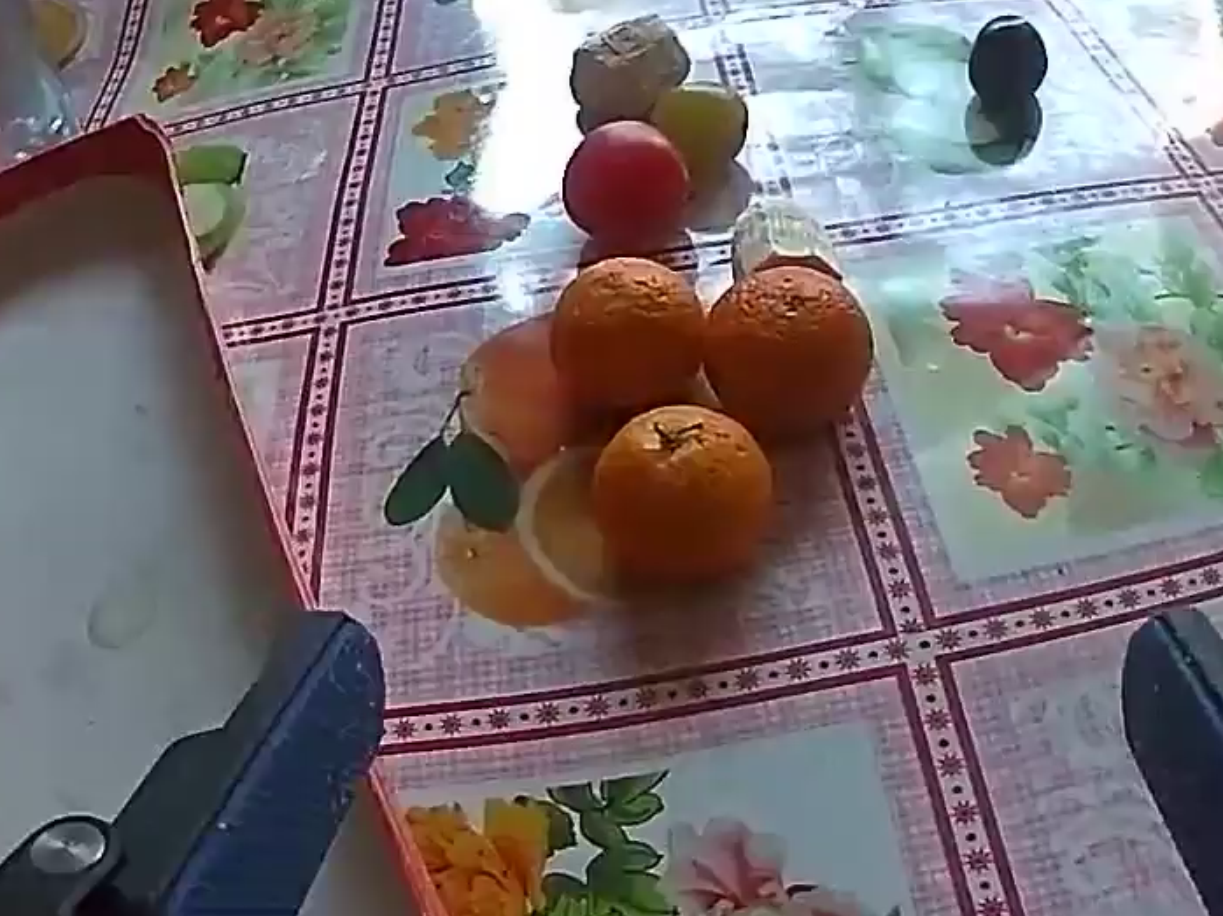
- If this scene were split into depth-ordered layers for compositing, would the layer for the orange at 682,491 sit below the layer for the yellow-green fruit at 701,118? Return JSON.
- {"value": "no"}
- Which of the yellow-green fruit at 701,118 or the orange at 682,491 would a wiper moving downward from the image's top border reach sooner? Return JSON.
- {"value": "the yellow-green fruit"}
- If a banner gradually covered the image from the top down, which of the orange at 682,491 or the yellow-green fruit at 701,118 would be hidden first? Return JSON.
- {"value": "the yellow-green fruit"}
